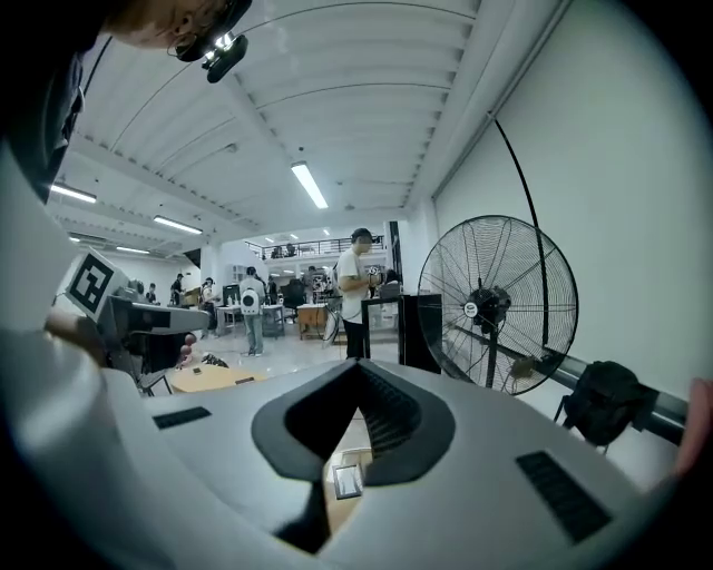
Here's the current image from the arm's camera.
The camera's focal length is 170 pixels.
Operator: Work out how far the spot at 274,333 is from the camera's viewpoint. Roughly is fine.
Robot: 14 ft
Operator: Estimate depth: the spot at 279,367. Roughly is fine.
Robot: 8 ft
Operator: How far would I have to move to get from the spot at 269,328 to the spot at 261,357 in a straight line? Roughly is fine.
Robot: 5 ft
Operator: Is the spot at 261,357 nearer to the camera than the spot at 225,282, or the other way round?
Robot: the spot at 261,357
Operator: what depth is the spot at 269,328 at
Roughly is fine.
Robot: 14 ft
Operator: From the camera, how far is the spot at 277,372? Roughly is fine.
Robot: 7 ft
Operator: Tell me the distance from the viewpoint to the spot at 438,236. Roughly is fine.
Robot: 9 ft
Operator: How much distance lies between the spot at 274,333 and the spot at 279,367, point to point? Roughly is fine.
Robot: 7 ft
